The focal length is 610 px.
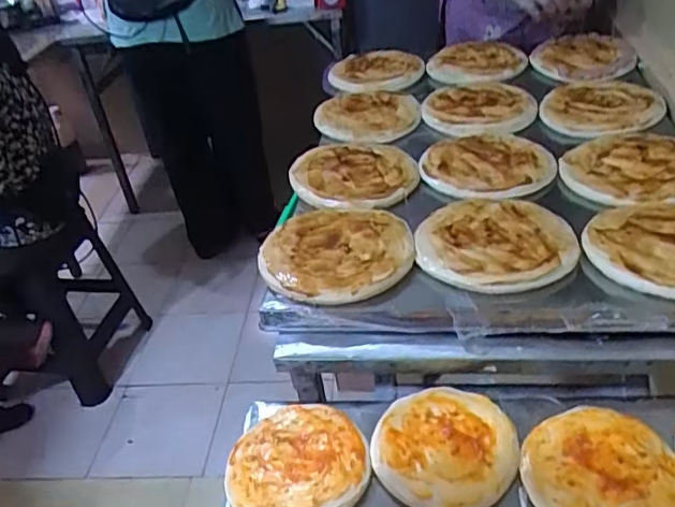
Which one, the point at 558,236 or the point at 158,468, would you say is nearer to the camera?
the point at 558,236

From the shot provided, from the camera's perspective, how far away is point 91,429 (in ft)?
5.683

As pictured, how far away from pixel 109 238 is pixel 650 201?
7.732ft

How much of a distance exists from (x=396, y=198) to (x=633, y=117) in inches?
17.17

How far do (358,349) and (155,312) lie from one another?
1677mm

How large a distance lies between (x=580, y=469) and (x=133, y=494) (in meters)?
1.289

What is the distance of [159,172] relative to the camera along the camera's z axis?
9.288 feet

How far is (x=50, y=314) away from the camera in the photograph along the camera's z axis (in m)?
1.629

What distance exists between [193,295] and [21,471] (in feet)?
2.515

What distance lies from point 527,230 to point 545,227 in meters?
0.026

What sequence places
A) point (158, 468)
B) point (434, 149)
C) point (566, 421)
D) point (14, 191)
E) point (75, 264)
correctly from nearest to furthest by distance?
point (566, 421), point (434, 149), point (14, 191), point (158, 468), point (75, 264)

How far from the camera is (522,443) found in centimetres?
62.2

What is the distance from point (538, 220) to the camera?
2.635 feet

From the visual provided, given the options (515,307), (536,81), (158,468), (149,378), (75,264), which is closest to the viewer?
(515,307)

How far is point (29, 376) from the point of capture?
175.9 centimetres

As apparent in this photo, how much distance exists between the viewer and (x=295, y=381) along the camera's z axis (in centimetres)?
76.2

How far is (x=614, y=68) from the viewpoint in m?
1.154

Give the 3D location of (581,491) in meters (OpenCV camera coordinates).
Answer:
(0.228, 0.223, 0.572)

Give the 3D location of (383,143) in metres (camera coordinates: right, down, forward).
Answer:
(0.082, -0.195, 1.083)

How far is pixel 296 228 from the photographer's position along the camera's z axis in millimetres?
853

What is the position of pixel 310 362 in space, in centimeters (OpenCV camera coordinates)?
(-3.2, 13.0, 73.0)

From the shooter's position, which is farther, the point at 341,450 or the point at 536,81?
the point at 536,81

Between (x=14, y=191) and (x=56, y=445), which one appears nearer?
(x=14, y=191)
